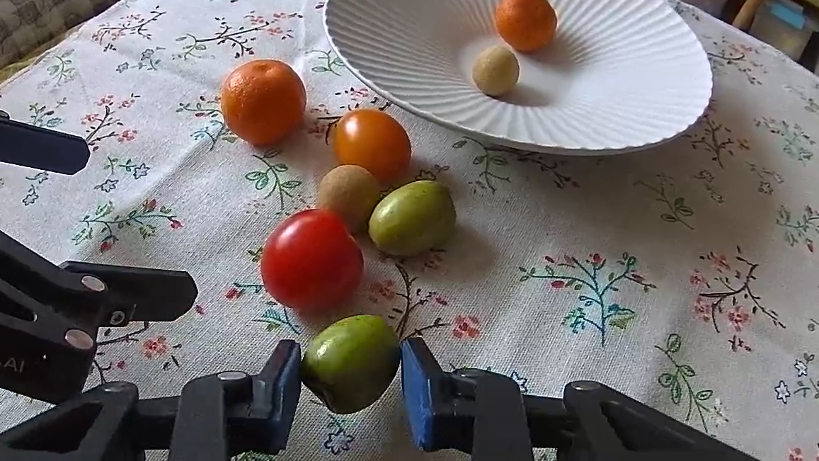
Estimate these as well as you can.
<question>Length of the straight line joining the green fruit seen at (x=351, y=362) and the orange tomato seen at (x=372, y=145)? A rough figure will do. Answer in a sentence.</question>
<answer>They're about 11 centimeters apart.</answer>
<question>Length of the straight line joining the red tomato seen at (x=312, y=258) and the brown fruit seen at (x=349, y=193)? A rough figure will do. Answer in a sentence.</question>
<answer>They're about 4 centimeters apart.</answer>
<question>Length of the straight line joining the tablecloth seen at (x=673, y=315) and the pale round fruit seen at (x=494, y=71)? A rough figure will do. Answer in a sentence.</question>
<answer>They're about 14 centimeters apart.</answer>
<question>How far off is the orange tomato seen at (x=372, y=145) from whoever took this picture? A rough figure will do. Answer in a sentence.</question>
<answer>The depth is 22 centimeters.</answer>
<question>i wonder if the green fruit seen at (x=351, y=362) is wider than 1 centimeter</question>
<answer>yes</answer>
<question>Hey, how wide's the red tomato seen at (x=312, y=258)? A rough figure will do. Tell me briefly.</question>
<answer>Maybe 4 centimeters.</answer>
